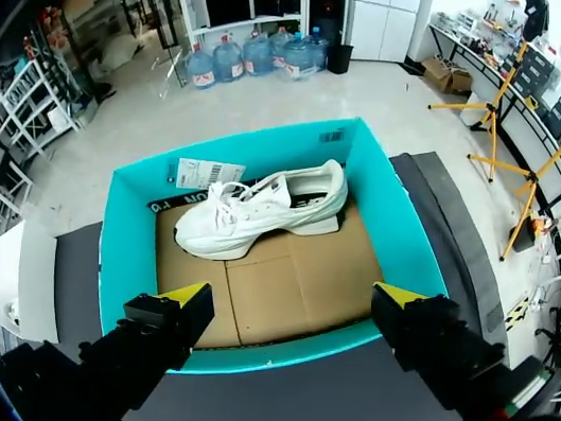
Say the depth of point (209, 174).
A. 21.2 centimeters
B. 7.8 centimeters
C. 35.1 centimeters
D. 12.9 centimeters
C
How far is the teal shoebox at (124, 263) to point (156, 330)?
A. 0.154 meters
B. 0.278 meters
B
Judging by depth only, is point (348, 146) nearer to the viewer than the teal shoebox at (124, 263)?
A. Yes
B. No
B
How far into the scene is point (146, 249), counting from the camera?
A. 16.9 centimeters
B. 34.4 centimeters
B
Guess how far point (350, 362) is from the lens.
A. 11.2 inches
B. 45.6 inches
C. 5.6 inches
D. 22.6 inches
A
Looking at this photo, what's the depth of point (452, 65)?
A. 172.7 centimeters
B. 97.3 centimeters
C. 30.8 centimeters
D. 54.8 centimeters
A
